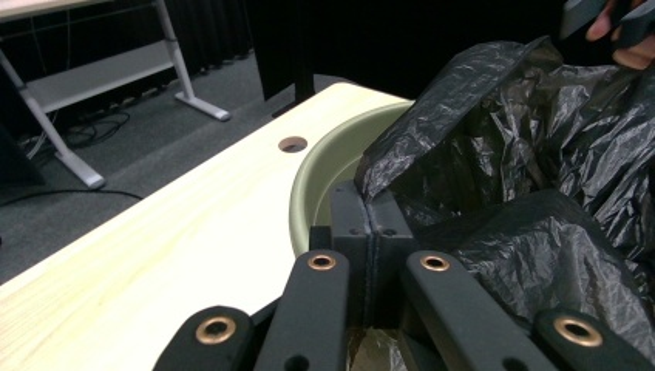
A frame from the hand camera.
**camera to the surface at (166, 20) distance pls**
72.6 in

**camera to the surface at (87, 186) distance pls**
62.1 in

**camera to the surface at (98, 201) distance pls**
59.3 in

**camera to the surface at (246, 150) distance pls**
22.2 in

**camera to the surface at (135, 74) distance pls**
74.8 in

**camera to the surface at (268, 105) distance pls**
81.3 in

